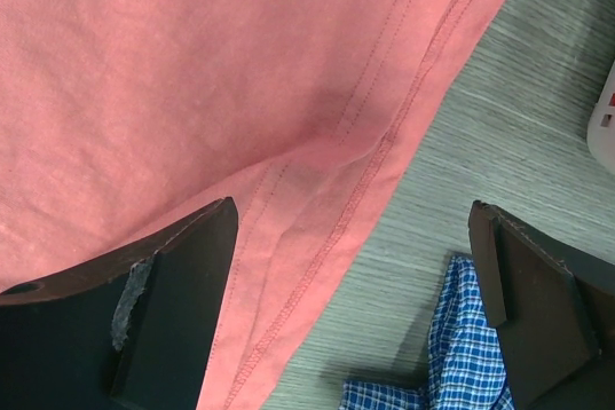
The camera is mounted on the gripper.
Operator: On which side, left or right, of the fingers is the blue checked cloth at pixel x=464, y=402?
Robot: right
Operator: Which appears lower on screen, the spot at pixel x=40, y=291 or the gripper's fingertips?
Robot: the spot at pixel x=40, y=291
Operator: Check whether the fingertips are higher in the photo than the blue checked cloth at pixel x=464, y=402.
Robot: yes
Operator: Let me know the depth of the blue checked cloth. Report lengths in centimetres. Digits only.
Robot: 22
